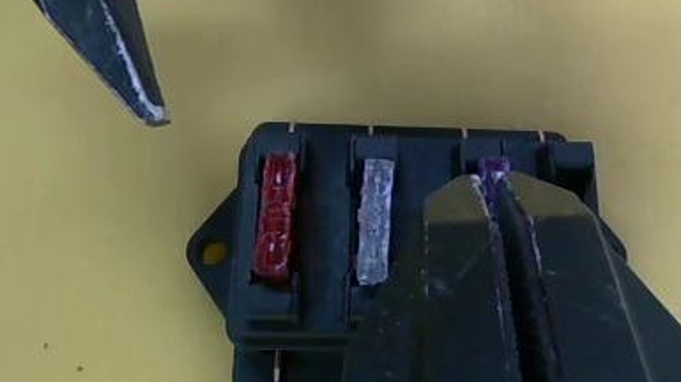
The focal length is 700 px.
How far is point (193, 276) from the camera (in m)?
0.129
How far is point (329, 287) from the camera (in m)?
0.118
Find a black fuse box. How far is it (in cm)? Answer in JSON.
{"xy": [292, 322], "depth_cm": 11.4}
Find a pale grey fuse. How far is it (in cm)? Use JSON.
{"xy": [375, 216], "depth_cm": 12.1}
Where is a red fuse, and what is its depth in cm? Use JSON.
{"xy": [280, 167], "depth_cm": 12.2}
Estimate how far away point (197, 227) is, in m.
0.132
